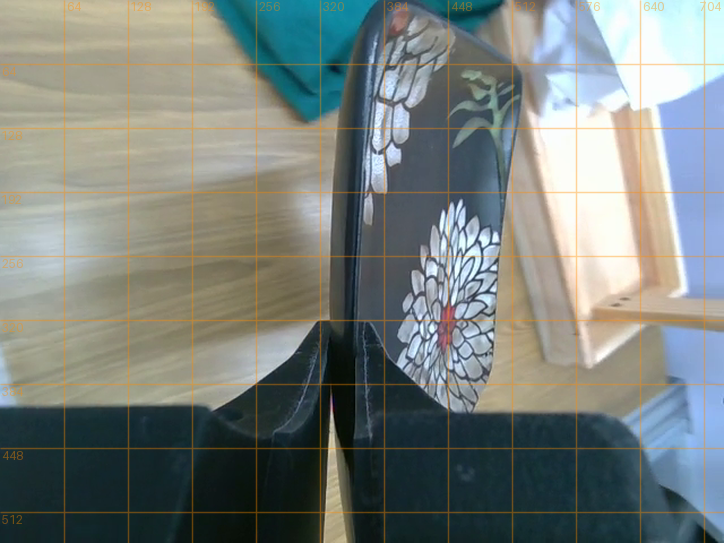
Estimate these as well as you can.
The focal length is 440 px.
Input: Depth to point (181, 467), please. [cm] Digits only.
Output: 3.1
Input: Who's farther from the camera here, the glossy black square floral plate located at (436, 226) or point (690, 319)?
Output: point (690, 319)
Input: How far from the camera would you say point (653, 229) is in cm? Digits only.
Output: 58.3
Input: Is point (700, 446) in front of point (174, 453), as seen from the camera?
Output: no
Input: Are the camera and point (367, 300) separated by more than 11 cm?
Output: yes
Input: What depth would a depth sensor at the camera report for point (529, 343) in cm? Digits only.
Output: 50.8
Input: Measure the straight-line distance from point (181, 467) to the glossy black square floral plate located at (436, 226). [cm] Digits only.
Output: 18.1
